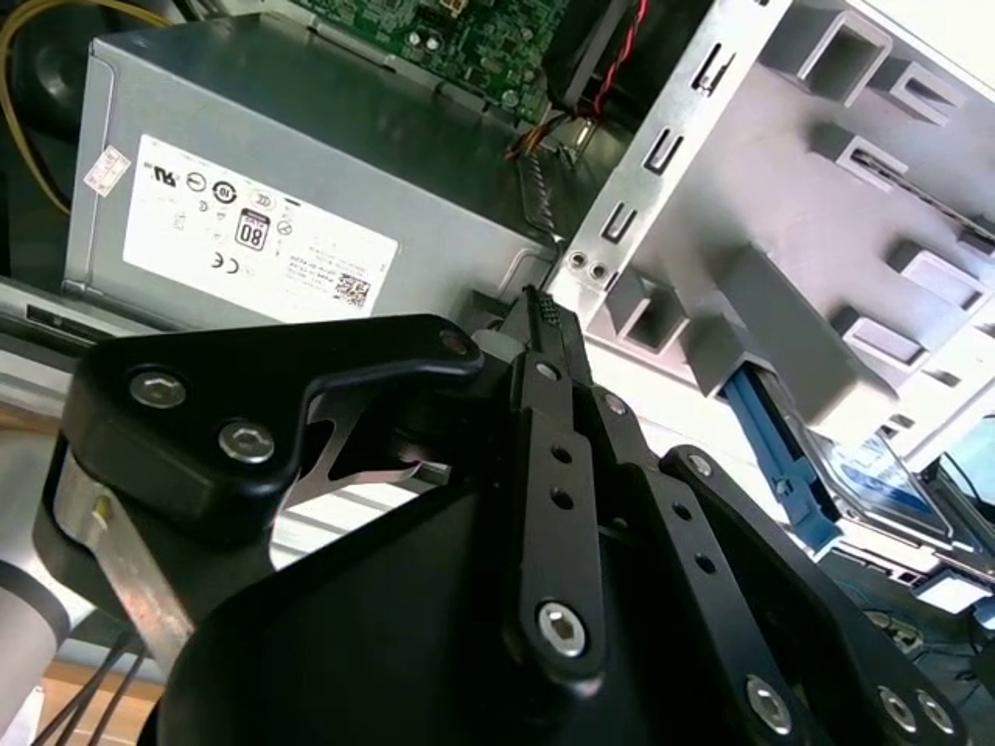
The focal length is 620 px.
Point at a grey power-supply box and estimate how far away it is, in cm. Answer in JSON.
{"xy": [268, 177], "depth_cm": 17.8}
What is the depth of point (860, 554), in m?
0.272
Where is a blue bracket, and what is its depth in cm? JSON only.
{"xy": [789, 474], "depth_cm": 28.7}
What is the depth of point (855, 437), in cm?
24.8
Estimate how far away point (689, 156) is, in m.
0.160
